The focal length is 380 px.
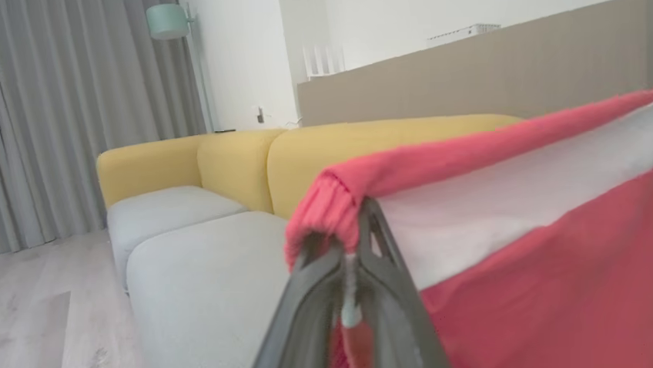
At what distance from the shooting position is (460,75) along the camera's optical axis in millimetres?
1079

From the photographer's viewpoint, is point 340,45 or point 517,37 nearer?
point 517,37

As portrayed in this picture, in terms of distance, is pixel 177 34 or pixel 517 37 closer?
pixel 517 37

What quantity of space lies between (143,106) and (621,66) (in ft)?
11.10

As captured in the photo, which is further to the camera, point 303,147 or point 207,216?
point 207,216

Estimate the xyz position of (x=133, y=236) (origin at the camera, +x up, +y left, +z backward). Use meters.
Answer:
(-0.217, 0.797, -1.600)

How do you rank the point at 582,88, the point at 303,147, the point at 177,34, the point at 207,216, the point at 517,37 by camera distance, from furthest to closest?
the point at 177,34 → the point at 207,216 → the point at 303,147 → the point at 517,37 → the point at 582,88

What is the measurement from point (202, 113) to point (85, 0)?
122.5cm

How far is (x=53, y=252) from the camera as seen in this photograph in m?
2.70

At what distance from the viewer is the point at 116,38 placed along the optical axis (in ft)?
10.31

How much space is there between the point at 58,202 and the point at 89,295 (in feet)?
5.16

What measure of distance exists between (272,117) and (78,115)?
6.128 feet

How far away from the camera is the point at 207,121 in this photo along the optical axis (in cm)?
343.4

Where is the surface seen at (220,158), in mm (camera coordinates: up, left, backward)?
(143, 593, -2155)

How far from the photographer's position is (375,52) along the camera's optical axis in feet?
5.72

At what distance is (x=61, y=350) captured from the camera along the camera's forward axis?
4.618 feet

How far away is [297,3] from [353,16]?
0.30 m

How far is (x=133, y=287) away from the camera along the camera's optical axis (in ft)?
3.78

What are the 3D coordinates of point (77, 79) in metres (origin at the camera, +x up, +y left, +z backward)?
(0.823, 1.967, -3.030)

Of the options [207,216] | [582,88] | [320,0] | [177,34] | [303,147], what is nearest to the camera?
[582,88]

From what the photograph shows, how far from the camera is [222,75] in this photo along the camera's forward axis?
278.6 centimetres

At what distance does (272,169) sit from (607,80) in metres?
1.21

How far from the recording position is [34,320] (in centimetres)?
168.9
